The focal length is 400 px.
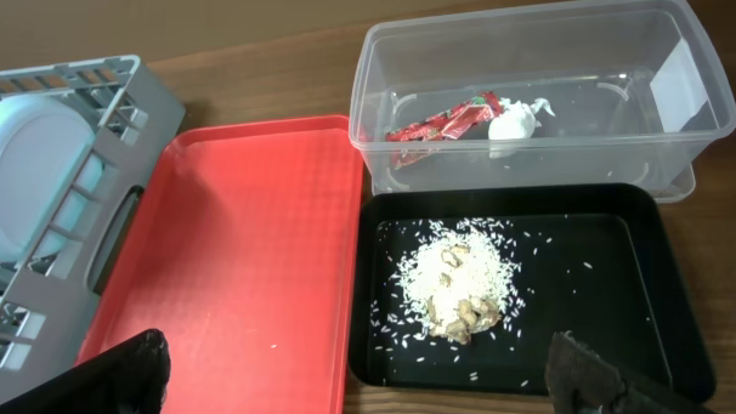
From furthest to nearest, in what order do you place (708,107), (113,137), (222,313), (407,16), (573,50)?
1. (407,16)
2. (113,137)
3. (573,50)
4. (222,313)
5. (708,107)

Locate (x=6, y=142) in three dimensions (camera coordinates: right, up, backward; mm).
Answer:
(-353, 63, -370)

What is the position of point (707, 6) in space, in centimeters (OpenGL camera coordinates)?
(42.8, 25.3, -50.6)

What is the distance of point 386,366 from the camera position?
361 millimetres

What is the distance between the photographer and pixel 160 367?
0.295 ft

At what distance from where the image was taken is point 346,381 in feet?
1.180

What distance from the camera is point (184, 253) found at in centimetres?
46.9

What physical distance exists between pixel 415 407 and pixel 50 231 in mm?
419

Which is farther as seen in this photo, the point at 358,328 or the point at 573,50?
the point at 573,50

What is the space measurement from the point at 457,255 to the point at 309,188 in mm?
195

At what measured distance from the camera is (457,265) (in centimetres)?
38.8

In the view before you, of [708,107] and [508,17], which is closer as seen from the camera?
[708,107]

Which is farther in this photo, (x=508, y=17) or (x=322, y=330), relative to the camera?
(x=508, y=17)

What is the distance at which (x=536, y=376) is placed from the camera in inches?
13.13

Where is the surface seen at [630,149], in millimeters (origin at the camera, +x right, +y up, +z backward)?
(217, 47, -329)

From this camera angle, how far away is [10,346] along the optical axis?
375 mm

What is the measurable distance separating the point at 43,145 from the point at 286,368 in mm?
346

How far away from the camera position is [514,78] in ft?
1.612

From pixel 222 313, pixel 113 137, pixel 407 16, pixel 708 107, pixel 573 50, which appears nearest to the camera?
pixel 708 107

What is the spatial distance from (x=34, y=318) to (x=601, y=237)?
576 millimetres

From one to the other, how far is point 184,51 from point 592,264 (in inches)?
28.03

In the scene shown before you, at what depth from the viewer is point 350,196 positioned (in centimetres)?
46.3

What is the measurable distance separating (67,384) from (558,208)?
1.350 feet
